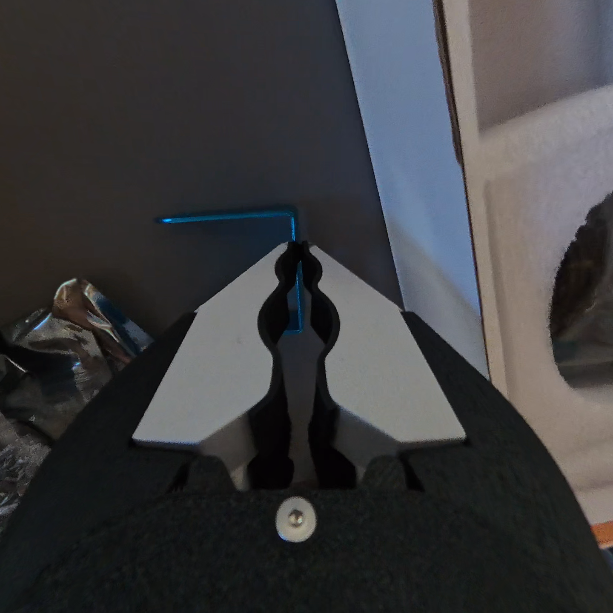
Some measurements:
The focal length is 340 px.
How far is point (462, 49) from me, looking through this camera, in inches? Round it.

About 3 in.

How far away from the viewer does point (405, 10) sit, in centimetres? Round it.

About 8 cm.

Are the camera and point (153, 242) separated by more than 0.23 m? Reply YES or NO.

NO.

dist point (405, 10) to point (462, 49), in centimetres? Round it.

About 2 cm.

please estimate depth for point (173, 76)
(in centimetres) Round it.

About 14 cm.

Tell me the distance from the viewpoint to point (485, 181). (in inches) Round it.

About 3 in.

